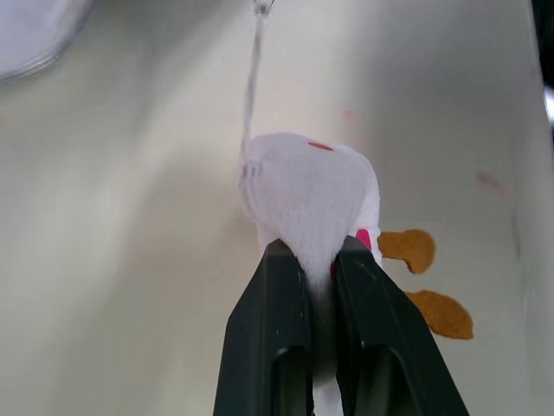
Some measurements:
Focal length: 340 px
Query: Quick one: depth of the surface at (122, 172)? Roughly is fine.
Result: From the lens, the surface at (122, 172) is about 16cm away.
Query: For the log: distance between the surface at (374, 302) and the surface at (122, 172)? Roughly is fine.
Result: The distance of the surface at (374, 302) from the surface at (122, 172) is about 14cm.
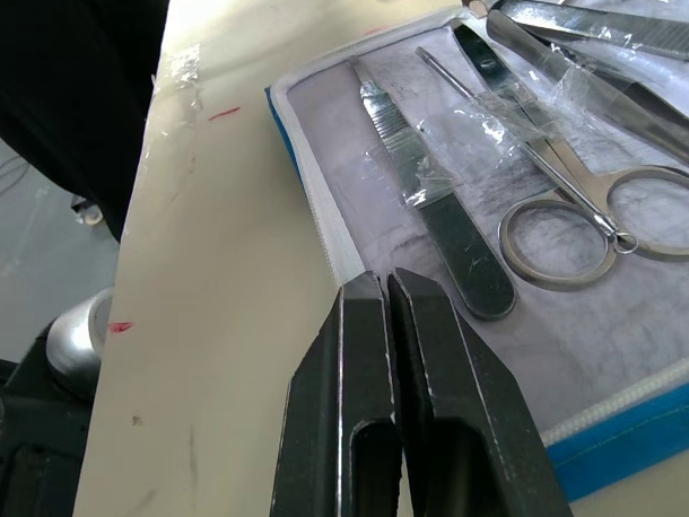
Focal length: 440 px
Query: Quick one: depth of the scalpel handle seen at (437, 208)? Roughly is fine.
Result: From the lens, the scalpel handle seen at (437, 208) is about 12cm away.
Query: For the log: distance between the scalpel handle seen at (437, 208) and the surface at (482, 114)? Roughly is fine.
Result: The distance of the scalpel handle seen at (437, 208) from the surface at (482, 114) is about 4cm.
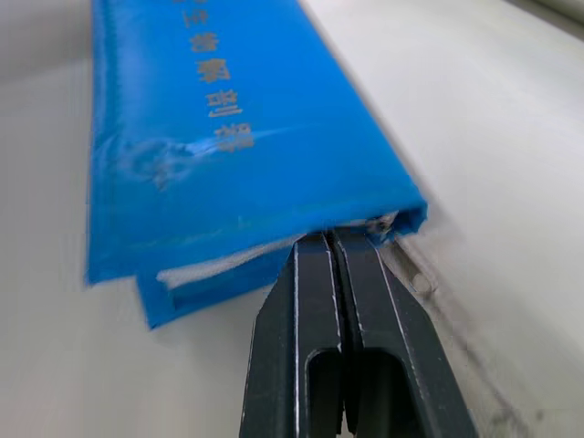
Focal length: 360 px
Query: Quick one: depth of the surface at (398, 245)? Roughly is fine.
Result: From the lens, the surface at (398, 245) is about 11cm away.
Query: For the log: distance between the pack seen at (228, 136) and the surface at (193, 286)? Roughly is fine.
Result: The distance of the pack seen at (228, 136) from the surface at (193, 286) is about 5cm.
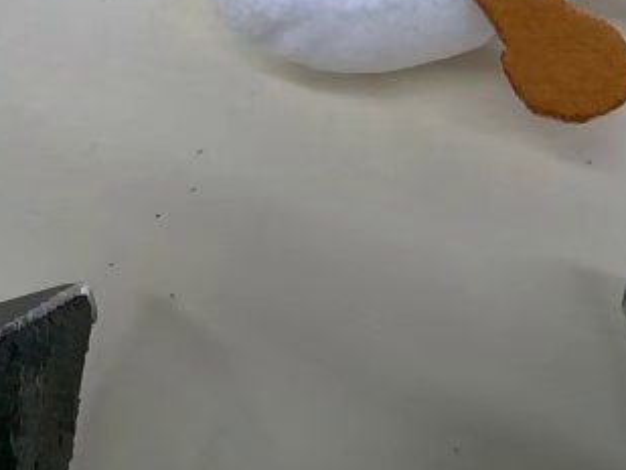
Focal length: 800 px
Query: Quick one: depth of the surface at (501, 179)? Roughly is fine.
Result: From the lens, the surface at (501, 179) is about 14cm away.
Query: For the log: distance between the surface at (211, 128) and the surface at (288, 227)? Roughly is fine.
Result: The distance of the surface at (211, 128) from the surface at (288, 227) is about 3cm.
